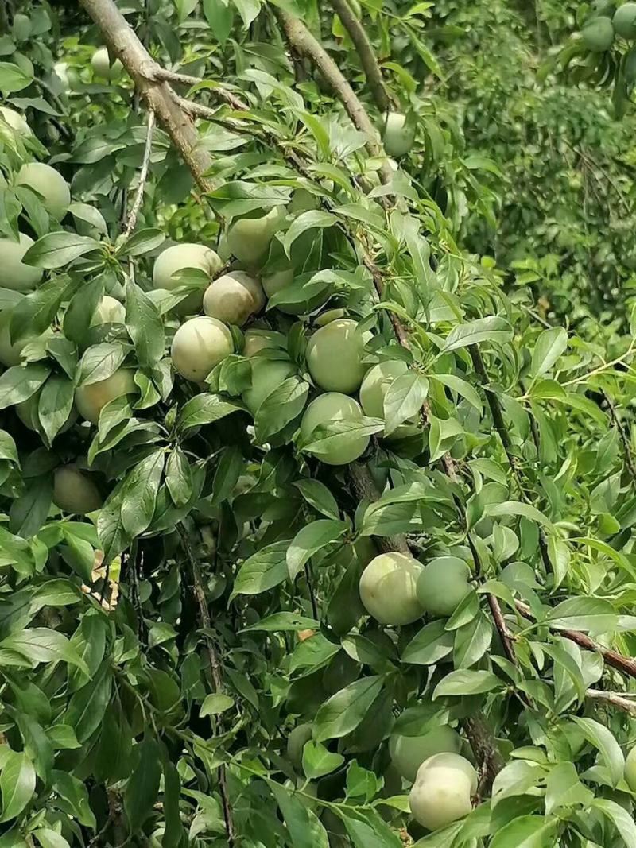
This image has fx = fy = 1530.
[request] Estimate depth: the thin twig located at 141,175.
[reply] Measured from the camera, the thin twig located at 141,175 is 98.5 centimeters away.
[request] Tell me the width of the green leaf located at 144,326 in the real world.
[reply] The real width of the green leaf located at 144,326 is roughly 2.1 centimeters.
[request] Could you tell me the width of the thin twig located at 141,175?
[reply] The real width of the thin twig located at 141,175 is roughly 0.4 centimeters.
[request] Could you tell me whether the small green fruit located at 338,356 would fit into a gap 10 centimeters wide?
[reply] Yes
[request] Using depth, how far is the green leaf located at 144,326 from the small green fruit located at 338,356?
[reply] The green leaf located at 144,326 and the small green fruit located at 338,356 sit about 11.7 centimeters from each other.
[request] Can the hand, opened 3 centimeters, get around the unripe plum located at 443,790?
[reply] No
